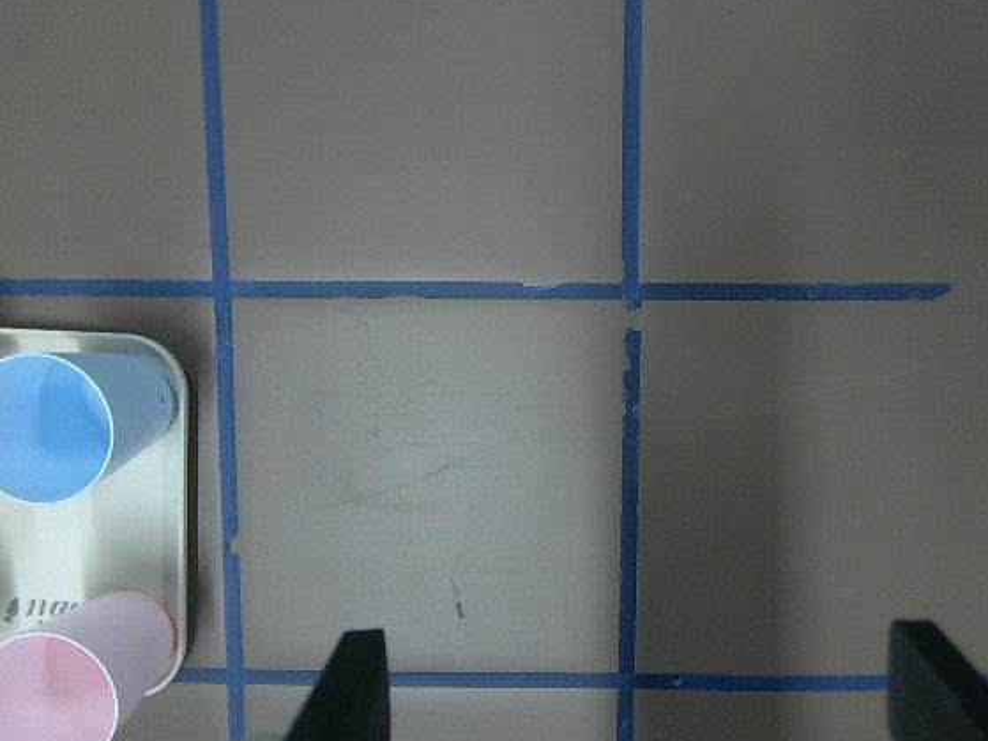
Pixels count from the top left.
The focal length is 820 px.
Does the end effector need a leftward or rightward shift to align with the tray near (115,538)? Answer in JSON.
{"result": "left"}
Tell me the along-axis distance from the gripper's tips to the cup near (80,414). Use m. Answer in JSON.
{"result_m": 0.300}
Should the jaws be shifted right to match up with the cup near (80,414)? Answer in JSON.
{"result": false}
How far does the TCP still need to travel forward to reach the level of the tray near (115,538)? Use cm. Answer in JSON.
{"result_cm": 32.7}
